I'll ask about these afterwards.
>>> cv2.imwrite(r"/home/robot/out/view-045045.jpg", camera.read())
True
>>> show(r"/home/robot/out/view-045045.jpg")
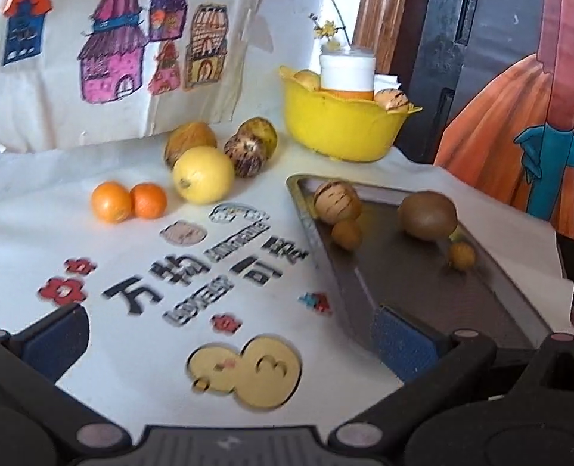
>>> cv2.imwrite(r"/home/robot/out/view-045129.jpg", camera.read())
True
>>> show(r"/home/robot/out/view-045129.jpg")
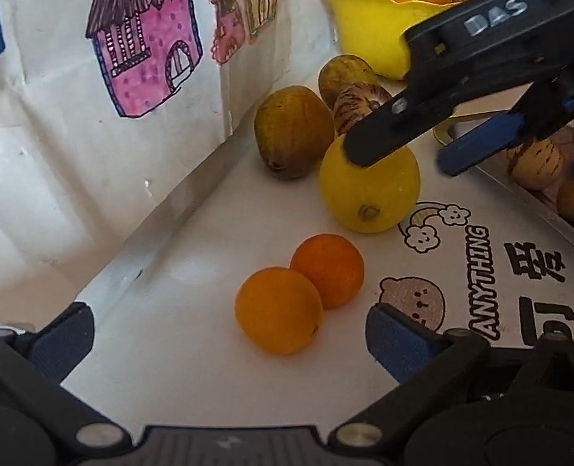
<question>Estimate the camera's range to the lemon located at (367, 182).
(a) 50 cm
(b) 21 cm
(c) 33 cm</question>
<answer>(b) 21 cm</answer>
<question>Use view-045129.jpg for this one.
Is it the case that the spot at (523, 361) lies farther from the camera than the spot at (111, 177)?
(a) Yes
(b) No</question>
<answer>(b) No</answer>
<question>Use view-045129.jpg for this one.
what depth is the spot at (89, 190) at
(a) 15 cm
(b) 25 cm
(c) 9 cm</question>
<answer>(a) 15 cm</answer>
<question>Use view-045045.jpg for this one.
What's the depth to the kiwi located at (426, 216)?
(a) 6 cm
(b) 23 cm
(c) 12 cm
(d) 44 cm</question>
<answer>(d) 44 cm</answer>
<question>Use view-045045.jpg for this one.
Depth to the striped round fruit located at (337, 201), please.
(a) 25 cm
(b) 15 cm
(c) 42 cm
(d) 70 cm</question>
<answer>(c) 42 cm</answer>
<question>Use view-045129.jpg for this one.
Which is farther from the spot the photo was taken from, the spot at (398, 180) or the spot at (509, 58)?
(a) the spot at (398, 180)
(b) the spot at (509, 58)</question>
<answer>(a) the spot at (398, 180)</answer>
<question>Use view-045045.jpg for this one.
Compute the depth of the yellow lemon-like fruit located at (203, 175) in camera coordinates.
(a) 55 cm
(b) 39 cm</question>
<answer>(b) 39 cm</answer>
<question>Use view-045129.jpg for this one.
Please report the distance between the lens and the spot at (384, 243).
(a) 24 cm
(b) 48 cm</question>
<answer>(a) 24 cm</answer>
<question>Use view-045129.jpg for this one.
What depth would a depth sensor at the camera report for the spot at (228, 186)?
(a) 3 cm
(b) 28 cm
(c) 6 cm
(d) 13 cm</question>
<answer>(b) 28 cm</answer>
